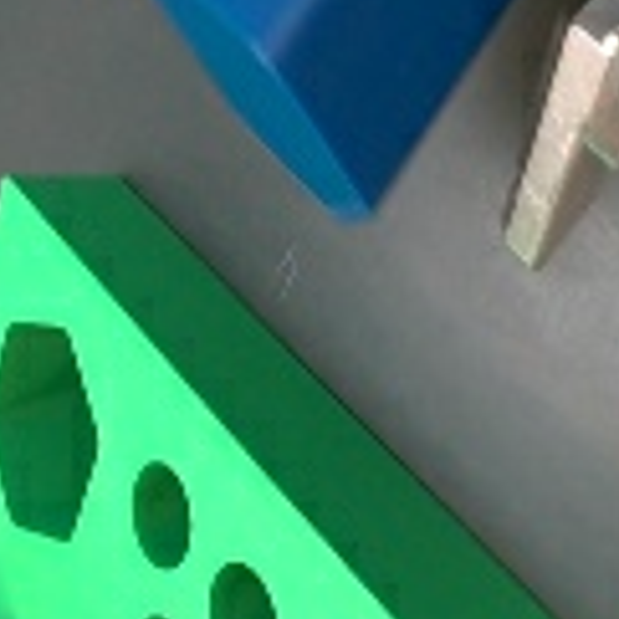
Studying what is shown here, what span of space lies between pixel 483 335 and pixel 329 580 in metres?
0.07

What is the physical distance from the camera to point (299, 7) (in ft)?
0.33

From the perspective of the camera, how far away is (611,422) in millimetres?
205

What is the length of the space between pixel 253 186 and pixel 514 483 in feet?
0.34

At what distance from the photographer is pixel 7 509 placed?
260 mm

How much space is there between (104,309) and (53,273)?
2.3cm

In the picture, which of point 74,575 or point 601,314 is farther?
point 74,575

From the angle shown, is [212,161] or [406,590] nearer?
[406,590]

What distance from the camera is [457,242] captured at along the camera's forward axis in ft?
0.73

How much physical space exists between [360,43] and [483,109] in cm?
11.6

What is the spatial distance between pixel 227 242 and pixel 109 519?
0.248ft

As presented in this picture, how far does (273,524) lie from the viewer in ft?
0.66

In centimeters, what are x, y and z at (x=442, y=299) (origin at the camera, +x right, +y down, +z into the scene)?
(3.7, -0.3, 22.7)

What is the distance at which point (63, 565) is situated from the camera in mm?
246

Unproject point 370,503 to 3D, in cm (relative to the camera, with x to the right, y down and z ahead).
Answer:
(1.6, 3.7, 21.4)

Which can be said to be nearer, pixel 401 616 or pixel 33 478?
pixel 401 616

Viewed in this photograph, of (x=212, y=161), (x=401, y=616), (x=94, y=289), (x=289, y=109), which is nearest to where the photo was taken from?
(x=289, y=109)

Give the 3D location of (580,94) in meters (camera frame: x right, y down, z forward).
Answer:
(0.036, -0.021, 0.104)

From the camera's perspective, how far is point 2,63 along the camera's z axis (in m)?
0.33

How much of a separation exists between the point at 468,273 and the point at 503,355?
0.02m

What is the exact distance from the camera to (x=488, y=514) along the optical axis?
0.738 feet

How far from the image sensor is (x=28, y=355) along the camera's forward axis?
0.27 metres

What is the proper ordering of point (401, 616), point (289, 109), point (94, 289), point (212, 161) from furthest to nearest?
point (212, 161)
point (94, 289)
point (401, 616)
point (289, 109)
